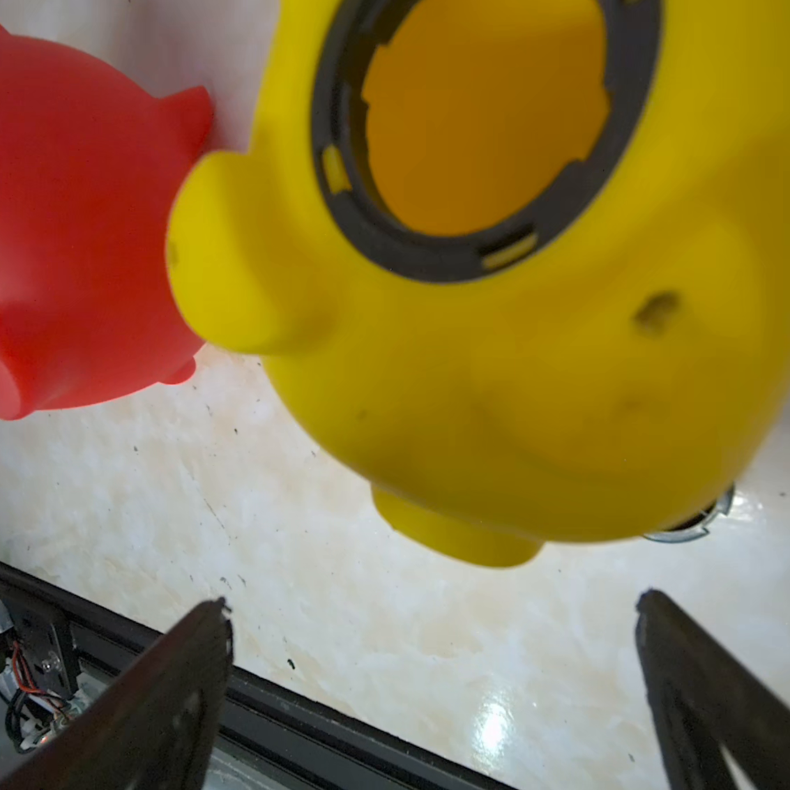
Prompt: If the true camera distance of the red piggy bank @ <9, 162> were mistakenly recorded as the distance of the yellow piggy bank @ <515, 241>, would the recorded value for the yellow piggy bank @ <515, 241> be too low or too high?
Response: too high

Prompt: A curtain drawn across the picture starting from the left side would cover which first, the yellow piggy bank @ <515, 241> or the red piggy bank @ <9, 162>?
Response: the red piggy bank

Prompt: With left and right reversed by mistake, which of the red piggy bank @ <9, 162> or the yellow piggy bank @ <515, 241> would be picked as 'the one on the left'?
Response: the yellow piggy bank

